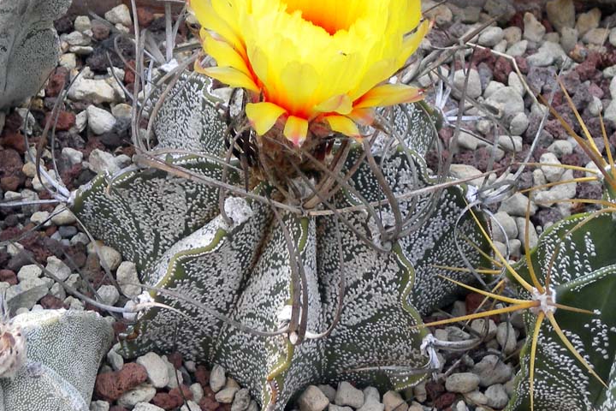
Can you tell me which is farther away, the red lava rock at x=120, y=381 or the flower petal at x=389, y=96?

The red lava rock

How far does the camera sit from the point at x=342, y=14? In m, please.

0.386 meters

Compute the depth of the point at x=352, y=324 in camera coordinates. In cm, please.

48.1 centimeters

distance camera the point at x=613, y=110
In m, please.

0.609 meters

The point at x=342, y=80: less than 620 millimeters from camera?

Yes

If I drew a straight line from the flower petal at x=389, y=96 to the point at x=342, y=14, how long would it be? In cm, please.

2.4 centimeters

